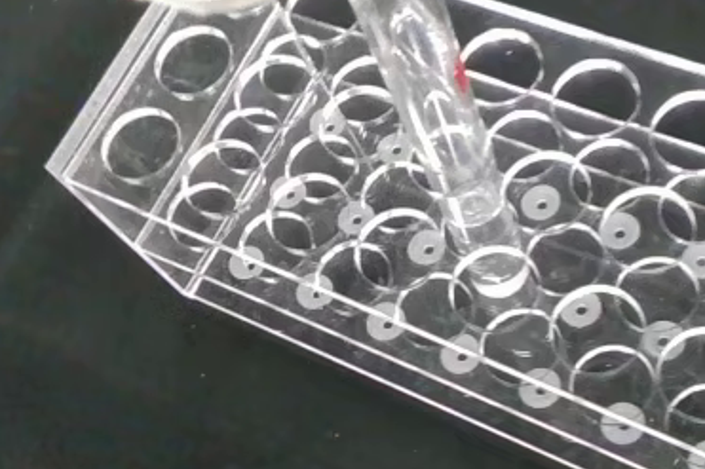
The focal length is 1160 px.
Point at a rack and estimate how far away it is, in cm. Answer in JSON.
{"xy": [609, 354], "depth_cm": 30.4}
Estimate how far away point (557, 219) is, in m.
0.317
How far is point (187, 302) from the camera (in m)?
0.339
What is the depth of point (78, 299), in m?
0.347
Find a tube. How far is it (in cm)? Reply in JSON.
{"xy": [434, 105], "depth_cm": 23.4}
